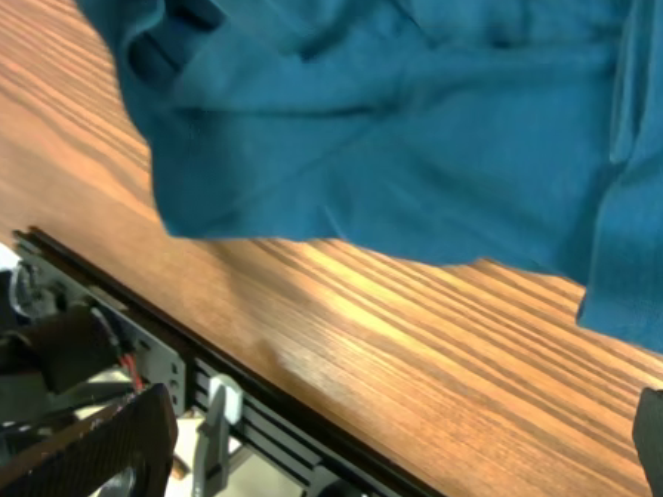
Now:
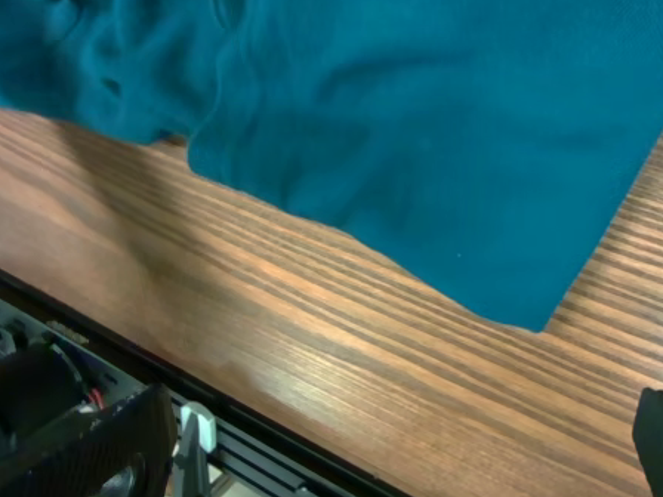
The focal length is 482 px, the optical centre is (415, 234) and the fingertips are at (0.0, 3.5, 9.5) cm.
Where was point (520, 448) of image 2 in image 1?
[536, 444]
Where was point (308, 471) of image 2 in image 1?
[328, 449]
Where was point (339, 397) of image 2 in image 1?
[365, 381]
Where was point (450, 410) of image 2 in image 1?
[473, 402]
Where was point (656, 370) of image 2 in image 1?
out of view
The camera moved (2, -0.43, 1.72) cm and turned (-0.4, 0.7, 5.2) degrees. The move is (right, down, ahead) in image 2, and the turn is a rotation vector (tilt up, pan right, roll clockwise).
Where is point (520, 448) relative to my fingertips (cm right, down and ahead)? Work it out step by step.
Match in image 1: (536, 444)
Lens distortion: small
With the camera's turn undone = (536, 444) rotated by (0.4, -0.7, -5.2) degrees = (548, 428)
Parallax in x = 548 - 520 = 28 px
Pixels from centre = 548 - 415 = 133 px
Depth = (focal length · move right - pixels from centre · move ahead) / parallax = (482 · 2 - 133 · 1.72) / 28 = (964 - 228.76) / 28 = 735.24 / 28 = 26.3 cm
Right of the camera ≈ 5.7 cm
Down from the camera ≈ 11.8 cm
From the fingertips = (right, down, depth) - fingertips = (5.7, 11.8, 26.3) - (0.0, 3.5, 9.5) = (5.7, 8.3, 16.8) cm
Would closing now pinch that exact spot? no
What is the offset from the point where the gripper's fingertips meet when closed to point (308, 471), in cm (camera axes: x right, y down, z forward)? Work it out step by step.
Match in image 1: (328, 449)
Lens distortion: small
With the camera's turn undone = (328, 449) rotated by (0.4, -0.7, -5.2) degrees = (342, 453)
Parallax in x = 342 - 308 = 34 px
Pixels from centre = 342 - 415 = -73 px
Depth = (focal length · move right - pixels from centre · move ahead) / parallax = (482 · 2 - (-73) · 1.72) / 34 = (964 - (-125.56)) / 34 = 1089.56 / 34 = 32.0 cm
Right of the camera = (x - centre x) · depth / focal length = (308 - 415) · 32.0 / 482 = -7.1 cm
Down from the camera = (y - centre y) · depth / focal length = (471 - 234) · 32.0 / 482 = 15.7 cm
From the fingertips = (right, down, depth) - fingertips = (-7.1, 15.7, 32.0) - (0.0, 3.5, 9.5) = (-7.1, 12.2, 22.5) cm
Would closing now pinch that exact spot? no
